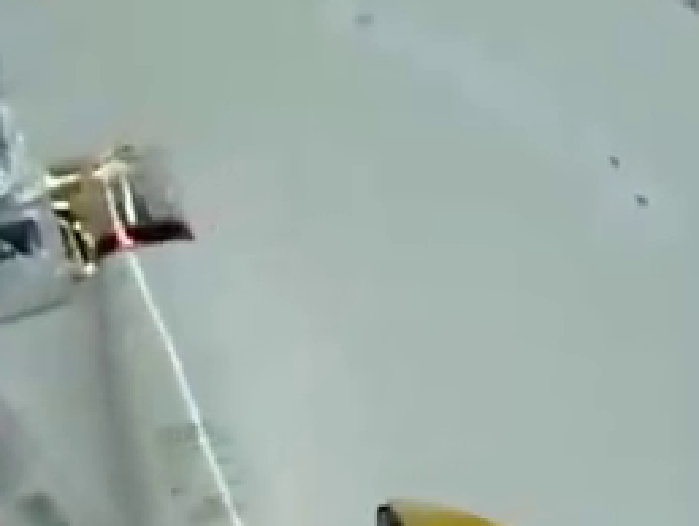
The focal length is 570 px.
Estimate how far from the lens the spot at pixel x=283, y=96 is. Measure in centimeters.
Roughly 31.3 centimeters from the viewpoint.
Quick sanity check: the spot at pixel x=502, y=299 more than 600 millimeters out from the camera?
nope
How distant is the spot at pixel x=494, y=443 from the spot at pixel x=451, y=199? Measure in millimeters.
Roughly 128 millimeters.
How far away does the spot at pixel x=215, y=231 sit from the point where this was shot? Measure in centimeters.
Approximately 25.0 centimeters.
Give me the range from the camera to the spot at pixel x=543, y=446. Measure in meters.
Roughly 0.238 meters.
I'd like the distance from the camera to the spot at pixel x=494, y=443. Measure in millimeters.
Depth: 232 millimeters.
